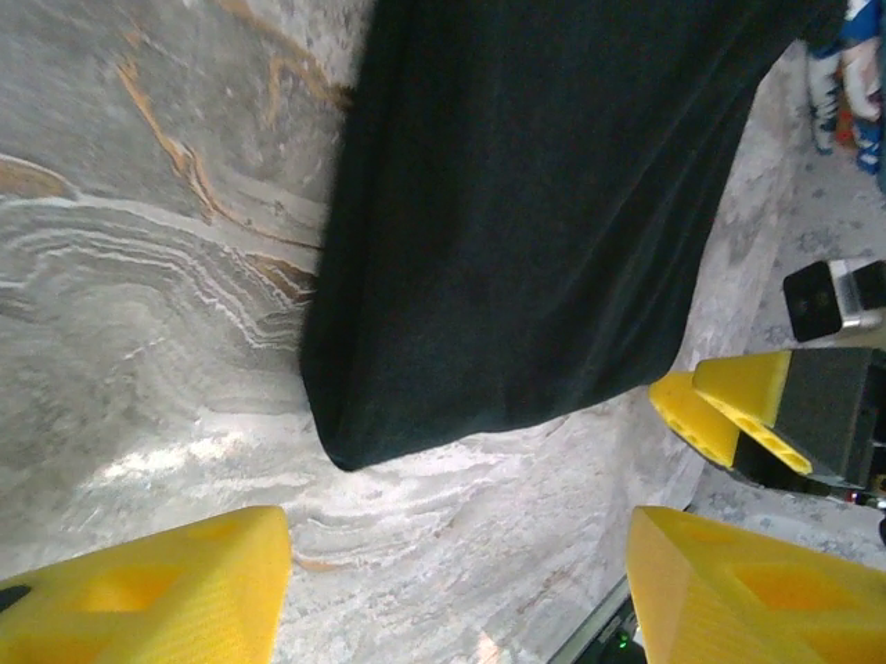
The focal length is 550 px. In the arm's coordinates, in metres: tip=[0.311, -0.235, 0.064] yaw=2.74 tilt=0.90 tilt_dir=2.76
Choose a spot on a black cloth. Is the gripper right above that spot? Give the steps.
Black cloth: pixel (540, 148)
Spot straight below the gripper: (281, 430)
Gap right in the image: about 0.089 m
Gap up in the image: about 0.053 m
Image right, in the arm's axes = (cos(yaw), sin(yaw)) = (cos(2.74), sin(2.74)) = (-0.920, 0.391)
Image up, in the arm's axes = (-sin(yaw), cos(yaw)) = (-0.391, -0.920)
Move = gap right * image right + gap up * image up = 0.089 * (-0.920, 0.391) + 0.053 * (-0.391, -0.920) = (-0.103, -0.014) m
New position = tip + move = (0.311, -0.235) + (-0.103, -0.014) = (0.208, -0.249) m
Length of the move = sqrt((-0.103)^2 + (-0.014)^2) = 0.104 m
Lined up (within 0.02 m)? 0.104 >= 0.02, so no
